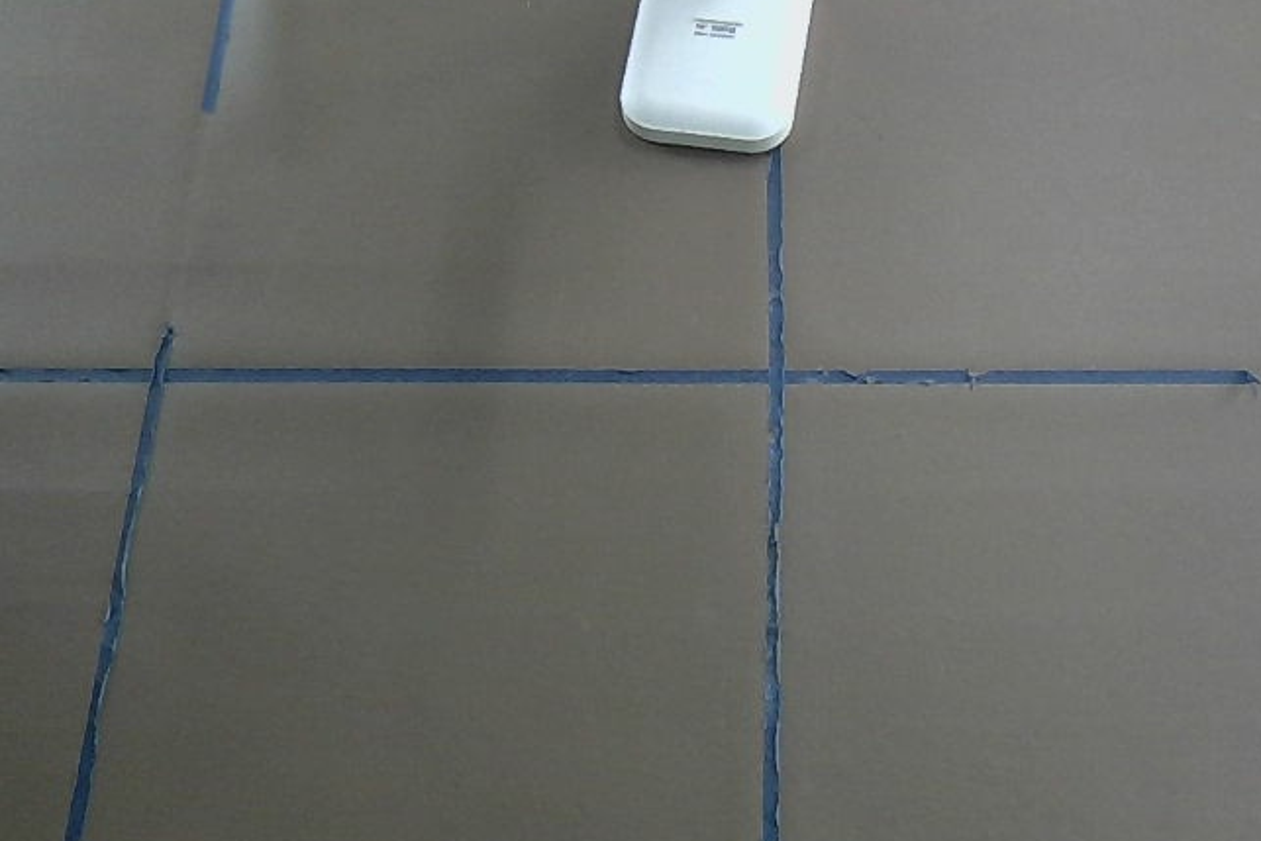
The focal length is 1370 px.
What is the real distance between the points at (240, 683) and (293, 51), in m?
0.462
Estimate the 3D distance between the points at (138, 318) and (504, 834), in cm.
42.8
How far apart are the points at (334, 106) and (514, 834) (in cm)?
53.6
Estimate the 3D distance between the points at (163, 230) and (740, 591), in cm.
47.1
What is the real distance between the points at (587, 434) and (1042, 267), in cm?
32.6
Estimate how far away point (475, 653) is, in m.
0.828
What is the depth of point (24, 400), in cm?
88.9
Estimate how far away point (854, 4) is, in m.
1.004
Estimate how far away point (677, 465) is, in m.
0.872
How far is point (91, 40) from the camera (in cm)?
98.1
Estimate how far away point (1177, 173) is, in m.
0.950
